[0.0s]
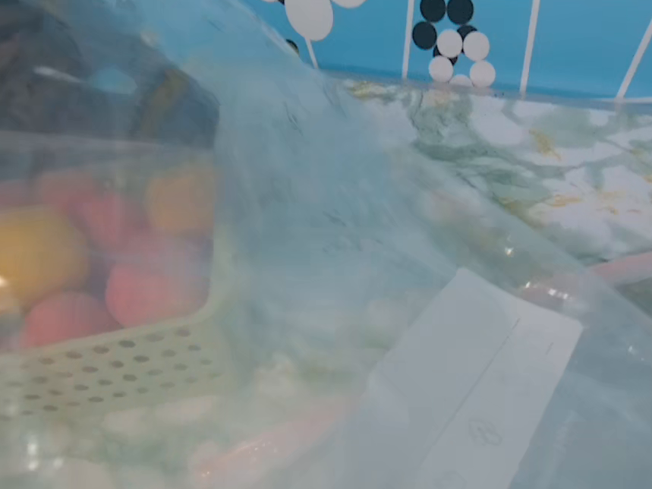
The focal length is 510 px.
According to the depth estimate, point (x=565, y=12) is 45.0cm from the camera.
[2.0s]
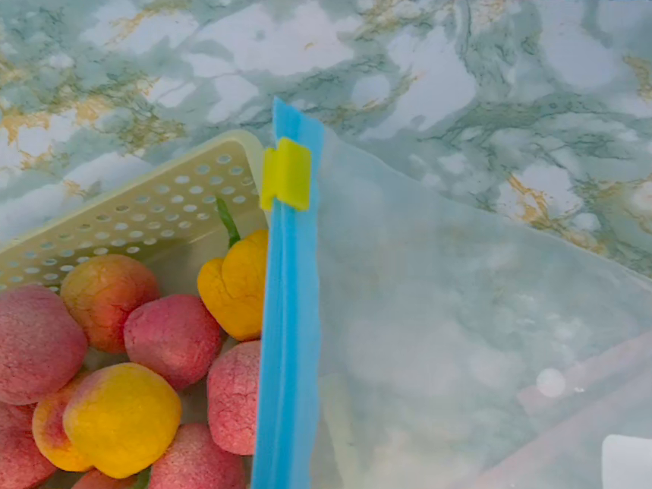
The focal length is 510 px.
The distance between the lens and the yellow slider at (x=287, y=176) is 11.4cm.
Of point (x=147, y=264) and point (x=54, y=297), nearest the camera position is point (x=54, y=297).
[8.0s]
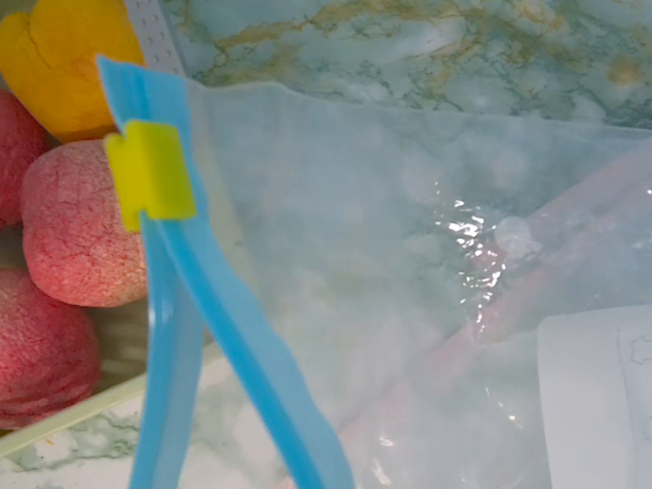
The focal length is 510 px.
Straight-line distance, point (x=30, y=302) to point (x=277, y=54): 16.1cm.
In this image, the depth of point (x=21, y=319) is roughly 21.1cm.
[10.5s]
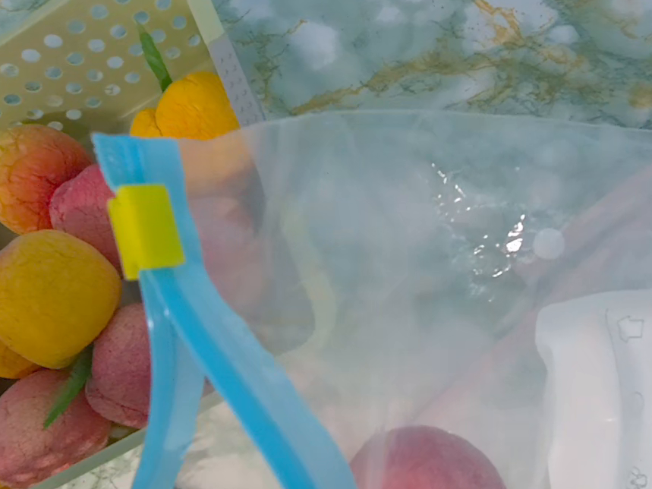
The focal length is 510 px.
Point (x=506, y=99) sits 30.5cm from the camera.
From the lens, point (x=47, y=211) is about 30.9cm away.
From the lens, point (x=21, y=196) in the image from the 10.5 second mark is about 30.3cm away.
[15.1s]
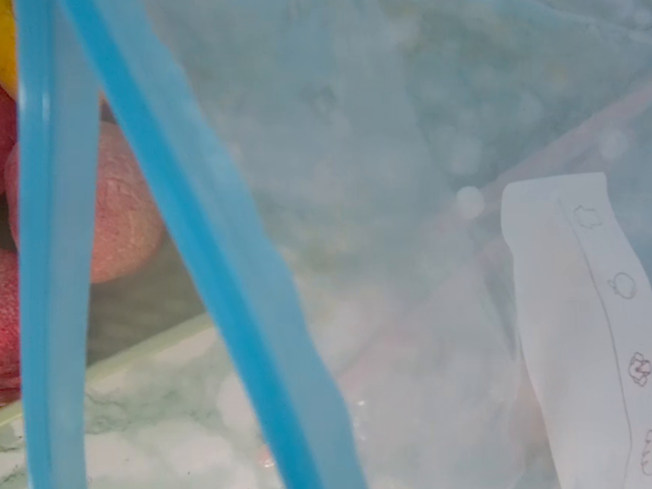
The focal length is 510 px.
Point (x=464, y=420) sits 26.3cm from the camera.
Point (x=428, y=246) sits 27.7cm from the camera.
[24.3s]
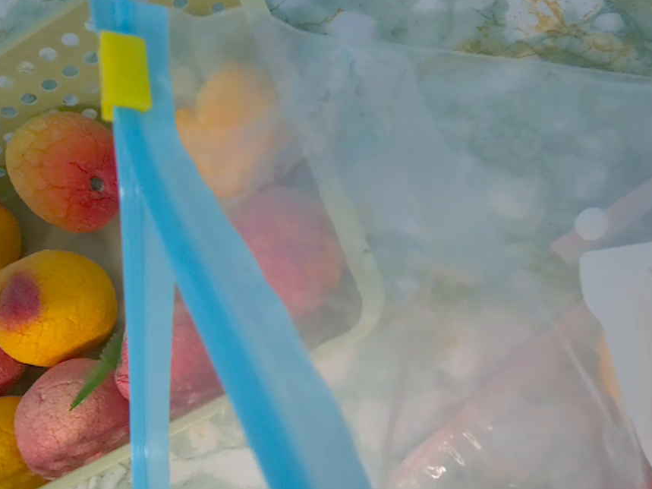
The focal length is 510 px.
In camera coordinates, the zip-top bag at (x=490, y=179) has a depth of 29.2cm.
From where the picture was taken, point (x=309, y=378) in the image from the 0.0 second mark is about 30.5cm away.
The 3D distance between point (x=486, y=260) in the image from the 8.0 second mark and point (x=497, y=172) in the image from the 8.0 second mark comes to 4.2cm.
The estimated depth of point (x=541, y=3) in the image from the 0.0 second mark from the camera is 45.3cm.
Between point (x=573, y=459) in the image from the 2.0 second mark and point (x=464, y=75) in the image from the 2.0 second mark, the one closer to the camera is point (x=573, y=459) in the image from the 2.0 second mark.
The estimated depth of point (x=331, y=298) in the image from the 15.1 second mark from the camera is 27.1cm.
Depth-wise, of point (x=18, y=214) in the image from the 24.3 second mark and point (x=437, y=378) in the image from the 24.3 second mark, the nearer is point (x=437, y=378) in the image from the 24.3 second mark.
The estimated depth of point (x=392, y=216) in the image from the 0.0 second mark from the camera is 38.8cm.
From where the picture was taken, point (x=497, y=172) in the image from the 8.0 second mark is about 25.5cm away.
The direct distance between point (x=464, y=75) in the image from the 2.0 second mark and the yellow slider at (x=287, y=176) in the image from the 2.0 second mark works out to 29.4cm.
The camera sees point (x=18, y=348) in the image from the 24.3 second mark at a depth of 28.3cm.
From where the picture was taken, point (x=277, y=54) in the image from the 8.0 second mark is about 27.4cm away.
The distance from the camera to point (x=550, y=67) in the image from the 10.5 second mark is 30.4cm.
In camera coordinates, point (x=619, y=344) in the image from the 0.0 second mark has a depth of 29.2cm.
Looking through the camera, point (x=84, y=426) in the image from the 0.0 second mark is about 30.5cm away.
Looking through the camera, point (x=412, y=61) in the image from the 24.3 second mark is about 32.0cm away.
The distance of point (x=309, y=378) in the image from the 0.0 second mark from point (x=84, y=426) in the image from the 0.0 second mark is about 14.0cm.
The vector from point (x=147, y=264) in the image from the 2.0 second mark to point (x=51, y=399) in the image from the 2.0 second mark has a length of 11.3cm.
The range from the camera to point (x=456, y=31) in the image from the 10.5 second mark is 32.1cm.
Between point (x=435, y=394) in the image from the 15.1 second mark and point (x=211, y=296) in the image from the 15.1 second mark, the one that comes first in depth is point (x=211, y=296) in the image from the 15.1 second mark.
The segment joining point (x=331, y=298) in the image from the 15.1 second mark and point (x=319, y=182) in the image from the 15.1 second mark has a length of 5.9cm.
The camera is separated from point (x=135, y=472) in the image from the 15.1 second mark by 25.2cm.
